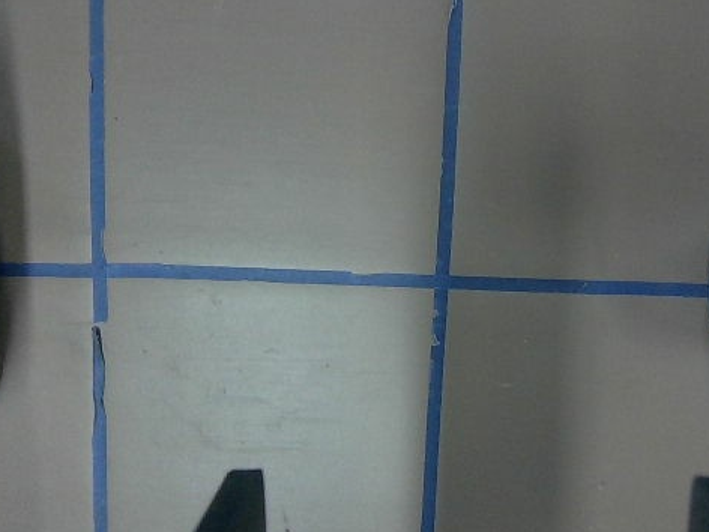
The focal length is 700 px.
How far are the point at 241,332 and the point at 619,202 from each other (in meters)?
0.284

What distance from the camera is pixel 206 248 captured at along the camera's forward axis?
0.500 metres

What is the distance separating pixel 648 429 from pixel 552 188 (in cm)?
19.0

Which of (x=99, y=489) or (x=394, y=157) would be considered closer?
(x=394, y=157)

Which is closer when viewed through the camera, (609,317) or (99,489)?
(609,317)

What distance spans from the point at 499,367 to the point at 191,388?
8.82 inches

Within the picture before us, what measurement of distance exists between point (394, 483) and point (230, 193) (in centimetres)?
24.2

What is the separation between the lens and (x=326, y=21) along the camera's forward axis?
0.475 m

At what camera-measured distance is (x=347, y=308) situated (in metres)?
0.500

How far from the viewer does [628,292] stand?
19.13 inches

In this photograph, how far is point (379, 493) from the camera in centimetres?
51.7

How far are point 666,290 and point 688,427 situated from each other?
0.104 metres

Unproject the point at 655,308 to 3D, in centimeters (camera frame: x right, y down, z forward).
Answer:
(21.5, 3.1, 48.7)

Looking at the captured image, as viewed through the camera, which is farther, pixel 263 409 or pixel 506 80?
pixel 263 409

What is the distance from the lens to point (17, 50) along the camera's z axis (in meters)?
0.490

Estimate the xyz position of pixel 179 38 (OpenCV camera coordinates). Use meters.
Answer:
(-0.119, -0.155, 0.482)

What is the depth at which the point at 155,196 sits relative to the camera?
49.8cm

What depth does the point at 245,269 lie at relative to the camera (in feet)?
1.639

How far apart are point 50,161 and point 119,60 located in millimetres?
86

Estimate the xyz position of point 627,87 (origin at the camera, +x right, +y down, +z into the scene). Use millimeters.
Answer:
(187, -122, 468)

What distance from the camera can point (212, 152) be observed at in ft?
1.612
